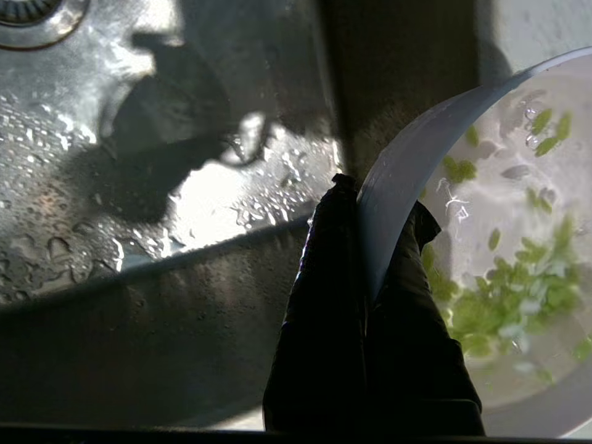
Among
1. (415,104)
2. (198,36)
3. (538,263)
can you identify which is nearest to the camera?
(538,263)

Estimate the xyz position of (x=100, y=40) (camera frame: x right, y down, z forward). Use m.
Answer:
(-0.161, -0.150, 0.340)

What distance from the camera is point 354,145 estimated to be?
1.250 feet

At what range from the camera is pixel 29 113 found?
34.6cm

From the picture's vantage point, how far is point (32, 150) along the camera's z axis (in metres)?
0.355

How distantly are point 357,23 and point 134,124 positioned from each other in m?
0.212

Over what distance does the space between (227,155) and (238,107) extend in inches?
1.85

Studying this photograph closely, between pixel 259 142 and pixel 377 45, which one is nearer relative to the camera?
pixel 377 45

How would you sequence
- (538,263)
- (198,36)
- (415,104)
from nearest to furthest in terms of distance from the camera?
(538,263) → (415,104) → (198,36)

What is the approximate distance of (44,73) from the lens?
33.8cm

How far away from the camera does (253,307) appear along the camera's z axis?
1.441 ft

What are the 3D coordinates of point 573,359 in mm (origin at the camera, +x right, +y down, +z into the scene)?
(111, 55, 154)

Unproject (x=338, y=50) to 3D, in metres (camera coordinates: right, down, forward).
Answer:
(0.037, -0.150, 0.352)

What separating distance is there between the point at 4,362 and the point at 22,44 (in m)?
0.285

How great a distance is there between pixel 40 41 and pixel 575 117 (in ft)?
1.230

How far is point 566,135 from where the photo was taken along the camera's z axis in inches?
5.49

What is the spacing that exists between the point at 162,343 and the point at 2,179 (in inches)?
8.19

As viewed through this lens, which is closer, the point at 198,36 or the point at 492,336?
the point at 492,336

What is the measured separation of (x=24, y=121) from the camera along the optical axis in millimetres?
347

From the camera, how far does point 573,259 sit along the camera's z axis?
0.504 feet

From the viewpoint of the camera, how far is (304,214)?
1.428 ft

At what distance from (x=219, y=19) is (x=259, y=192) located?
16.2cm

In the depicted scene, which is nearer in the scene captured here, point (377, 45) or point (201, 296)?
point (377, 45)
